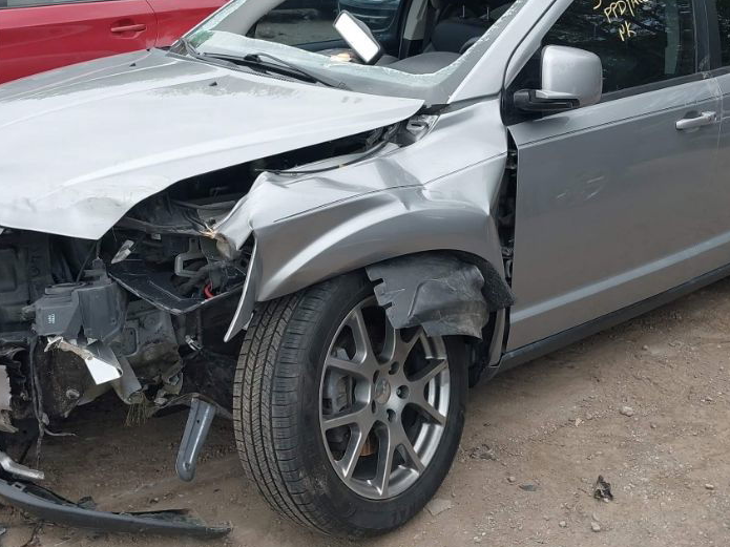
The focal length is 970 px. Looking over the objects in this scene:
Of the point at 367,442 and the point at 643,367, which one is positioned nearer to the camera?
the point at 367,442

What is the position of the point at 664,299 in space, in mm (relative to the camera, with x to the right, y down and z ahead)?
(1256, 110, 4045)

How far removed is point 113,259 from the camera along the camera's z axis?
2.76 meters

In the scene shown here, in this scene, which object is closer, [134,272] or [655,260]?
[134,272]

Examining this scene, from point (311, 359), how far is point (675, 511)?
139 cm

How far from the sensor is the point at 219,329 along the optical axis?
282 centimetres

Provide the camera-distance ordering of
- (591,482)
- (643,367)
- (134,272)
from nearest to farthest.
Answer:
(134,272) → (591,482) → (643,367)

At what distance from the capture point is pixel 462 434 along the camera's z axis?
3.52m

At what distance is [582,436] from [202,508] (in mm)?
1425

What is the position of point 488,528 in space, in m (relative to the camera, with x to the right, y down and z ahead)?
(0.39, 0.80, 3.08)

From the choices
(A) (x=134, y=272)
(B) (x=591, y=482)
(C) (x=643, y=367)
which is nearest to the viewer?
(A) (x=134, y=272)

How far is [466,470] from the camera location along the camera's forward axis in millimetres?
3376

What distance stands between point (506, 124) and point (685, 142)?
3.13 ft

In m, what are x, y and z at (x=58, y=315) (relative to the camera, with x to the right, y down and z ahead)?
(-0.81, 0.11, 2.57)

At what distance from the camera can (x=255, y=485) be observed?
109 inches

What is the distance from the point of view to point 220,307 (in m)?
2.79

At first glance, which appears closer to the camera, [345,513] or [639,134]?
[345,513]

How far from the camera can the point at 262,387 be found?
265cm

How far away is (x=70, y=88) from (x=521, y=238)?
5.53 feet

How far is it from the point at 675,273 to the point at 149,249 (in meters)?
2.22

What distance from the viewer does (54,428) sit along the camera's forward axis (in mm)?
3196

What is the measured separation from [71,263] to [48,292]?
0.22 m

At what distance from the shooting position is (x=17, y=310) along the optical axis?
107 inches
